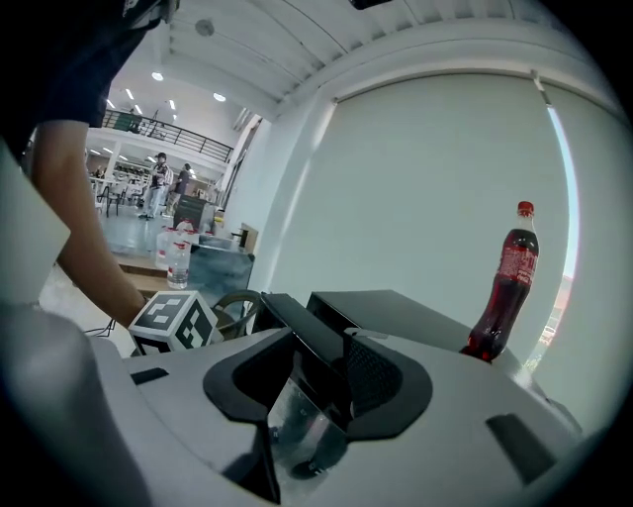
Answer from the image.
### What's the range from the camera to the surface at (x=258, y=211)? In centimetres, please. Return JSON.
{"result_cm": 135.9}

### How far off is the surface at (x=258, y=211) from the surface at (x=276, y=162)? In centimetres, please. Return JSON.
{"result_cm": 50.8}

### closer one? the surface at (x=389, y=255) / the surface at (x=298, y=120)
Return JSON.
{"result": "surface at (x=389, y=255)"}

